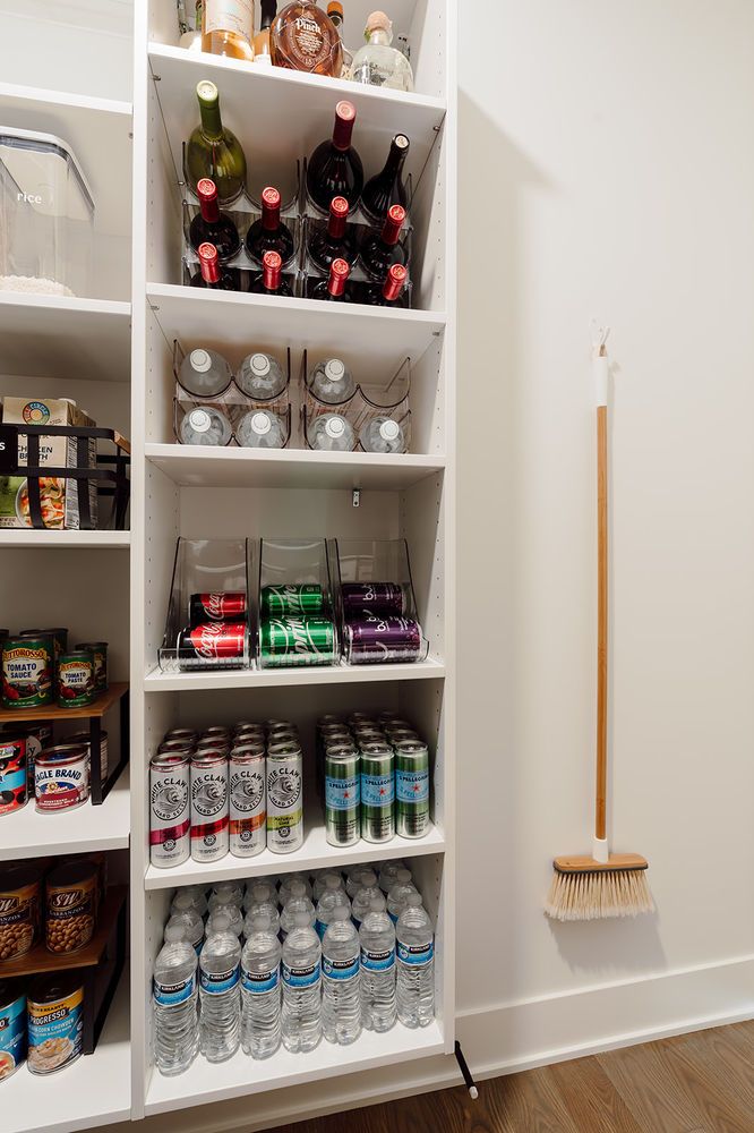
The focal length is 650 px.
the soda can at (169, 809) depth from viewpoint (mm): 836
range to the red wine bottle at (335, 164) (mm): 923
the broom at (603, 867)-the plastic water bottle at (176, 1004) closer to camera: plastic water bottle
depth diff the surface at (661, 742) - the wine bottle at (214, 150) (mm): 380
